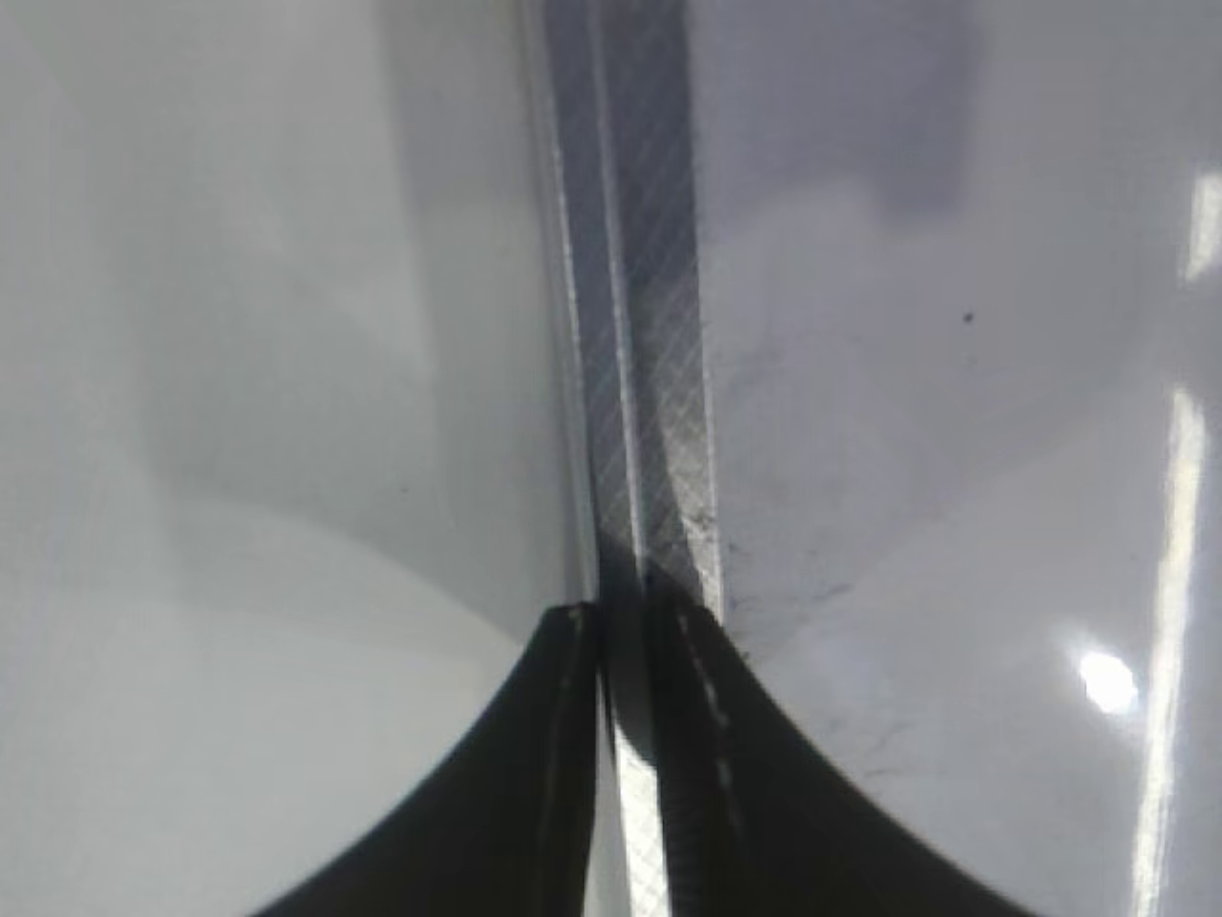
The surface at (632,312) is 0.00 m above the table.
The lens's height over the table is 0.11 m.
